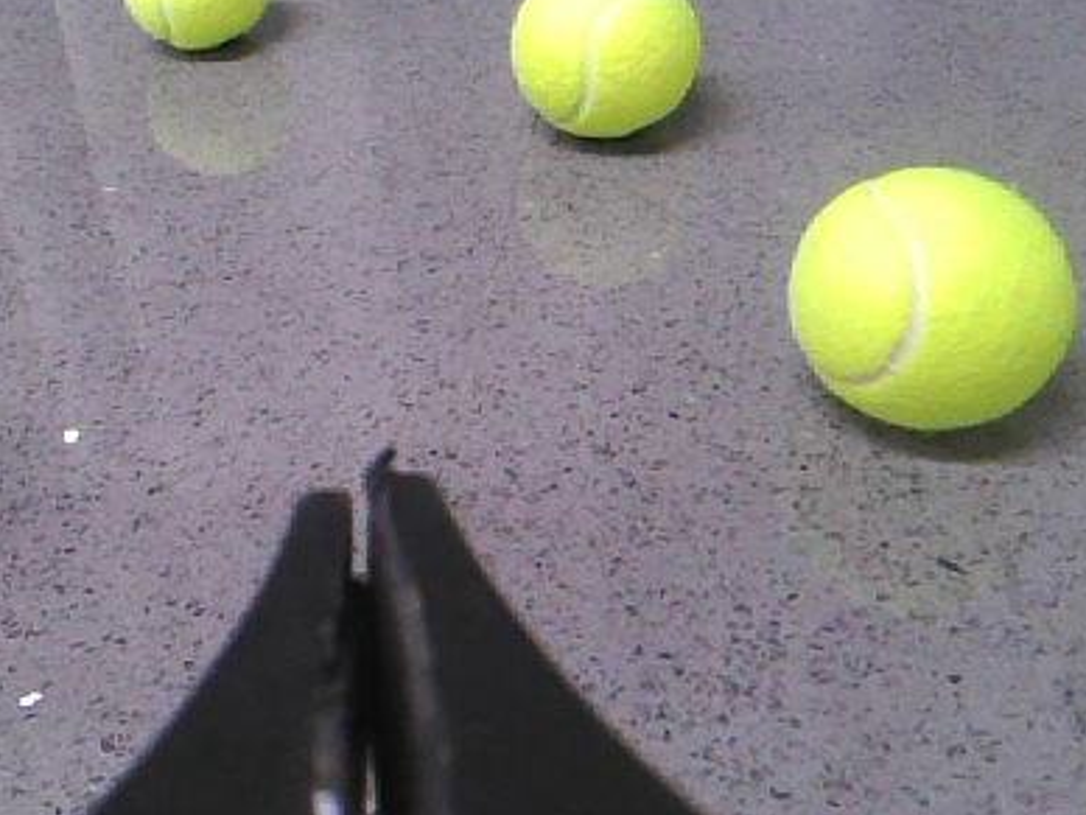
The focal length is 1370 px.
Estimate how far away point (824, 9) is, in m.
0.583
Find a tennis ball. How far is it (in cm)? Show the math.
Location: (933, 298)
Endpoints: (933, 169), (933, 429)
Apparent span = 429 - 169 = 260 px
True span: about 6.3 cm
Distance from the camera = focal length * true span / apparent span = 1370 * 6.3 / 260 = 33.2 cm
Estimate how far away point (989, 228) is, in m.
0.325
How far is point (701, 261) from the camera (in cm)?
42.7
